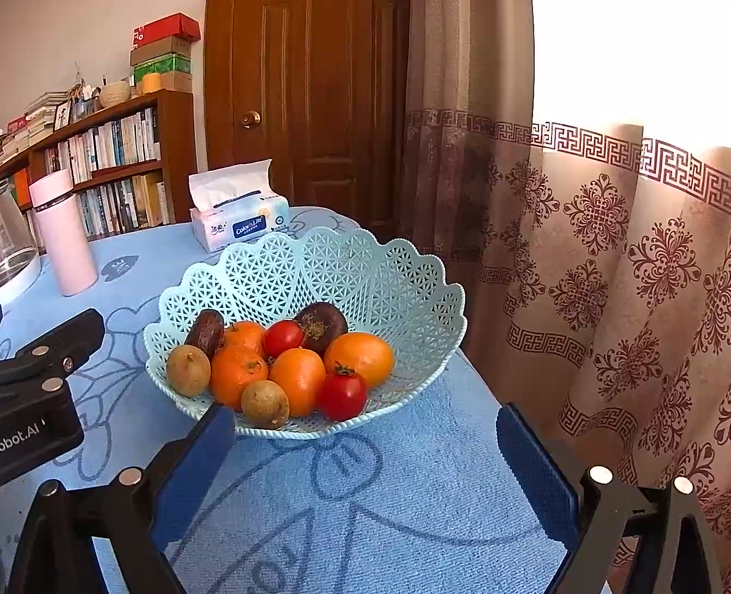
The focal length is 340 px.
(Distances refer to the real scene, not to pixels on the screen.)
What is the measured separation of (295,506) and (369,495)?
38 mm

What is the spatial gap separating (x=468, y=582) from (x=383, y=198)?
1289mm

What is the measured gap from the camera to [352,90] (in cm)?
108.4

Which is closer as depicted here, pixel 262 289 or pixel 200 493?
pixel 200 493

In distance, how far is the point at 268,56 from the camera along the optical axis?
0.988 meters

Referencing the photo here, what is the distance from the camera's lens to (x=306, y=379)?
0.596ft

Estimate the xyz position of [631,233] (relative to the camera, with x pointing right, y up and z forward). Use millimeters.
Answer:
(325, 82, 308)

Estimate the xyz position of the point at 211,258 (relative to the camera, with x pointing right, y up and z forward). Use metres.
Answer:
(-0.189, 0.049, 0.381)

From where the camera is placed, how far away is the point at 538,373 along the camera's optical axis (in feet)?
2.065

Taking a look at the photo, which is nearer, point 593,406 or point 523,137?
point 593,406

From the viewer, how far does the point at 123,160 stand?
96.9 centimetres

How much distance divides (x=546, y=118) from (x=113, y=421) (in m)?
0.689

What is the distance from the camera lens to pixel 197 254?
1.306 ft

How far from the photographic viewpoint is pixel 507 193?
0.775 metres

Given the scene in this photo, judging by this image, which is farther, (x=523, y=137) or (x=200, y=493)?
(x=523, y=137)

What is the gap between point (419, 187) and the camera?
2.972 ft

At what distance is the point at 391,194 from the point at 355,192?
14.1 cm

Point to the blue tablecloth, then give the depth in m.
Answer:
[421, 501], 0.146 m
